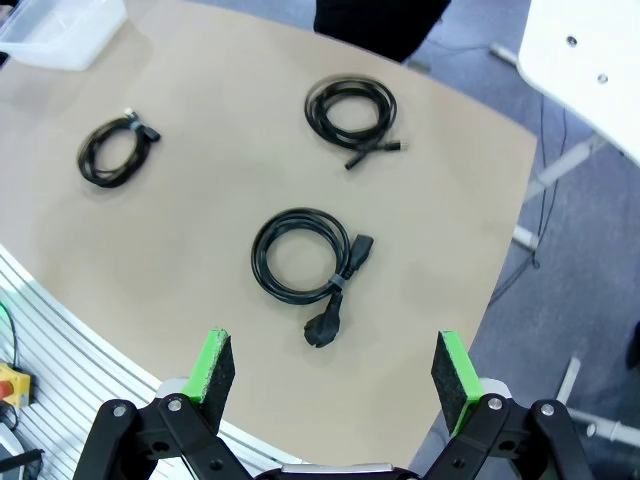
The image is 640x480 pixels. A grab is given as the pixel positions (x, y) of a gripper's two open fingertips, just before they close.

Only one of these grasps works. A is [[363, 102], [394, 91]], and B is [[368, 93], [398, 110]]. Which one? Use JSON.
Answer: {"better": "A", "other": "slips"}

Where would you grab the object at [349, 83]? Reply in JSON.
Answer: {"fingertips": [[369, 120], [400, 125]]}

